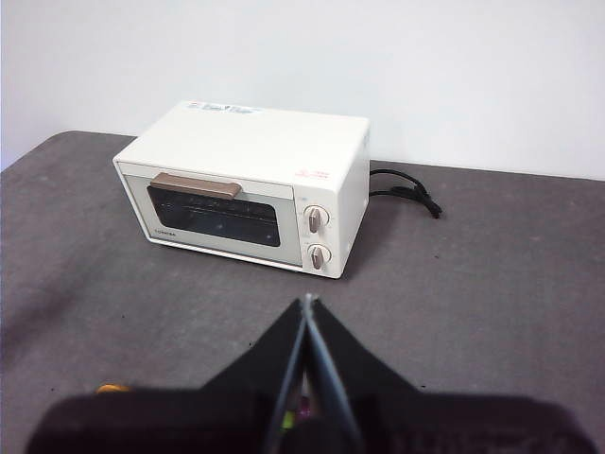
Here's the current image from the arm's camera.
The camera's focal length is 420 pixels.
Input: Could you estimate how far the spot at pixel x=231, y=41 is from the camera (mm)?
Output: About 888 mm.
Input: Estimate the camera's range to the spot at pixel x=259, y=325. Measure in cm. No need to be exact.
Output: Around 65 cm.
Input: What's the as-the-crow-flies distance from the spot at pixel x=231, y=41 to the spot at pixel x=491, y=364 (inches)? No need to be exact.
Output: They're about 30 in apart.
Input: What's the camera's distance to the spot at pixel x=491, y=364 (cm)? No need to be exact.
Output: Close to 58 cm.
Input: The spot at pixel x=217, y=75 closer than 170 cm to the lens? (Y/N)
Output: Y.
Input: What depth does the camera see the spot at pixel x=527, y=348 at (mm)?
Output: It's roughly 598 mm from the lens.
